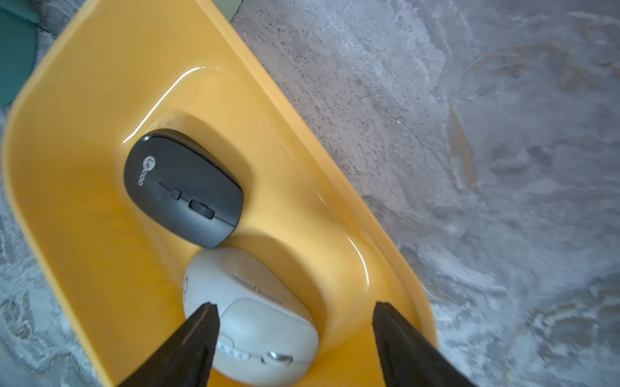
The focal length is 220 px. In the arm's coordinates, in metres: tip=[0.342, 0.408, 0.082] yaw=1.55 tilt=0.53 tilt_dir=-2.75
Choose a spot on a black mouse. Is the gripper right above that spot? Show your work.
Black mouse: at (179, 186)
Going straight down, the gripper lands at: (318, 267)
Error right in the picture ≈ -0.088 m
Error up in the picture ≈ 0.054 m
Picture right, in the arm's axes = (cos(yaw), sin(yaw)) = (cos(1.55), sin(1.55)) = (0.021, 1.000)
Picture up, in the arm's axes = (-sin(yaw), cos(yaw)) = (-1.000, 0.021)
Move = error right × picture right + error up × picture up = -0.088 × (0.021, 1.000) + 0.054 × (-1.000, 0.021) = (-0.056, -0.087) m
Goal = tip + move = (0.342, 0.408) + (-0.056, -0.087) = (0.286, 0.321) m
Distance to move = √((-0.056)² + (-0.087)²) = 0.103 m
Lined up (within 0.02 m)? 0.103 ≥ 0.02, so no
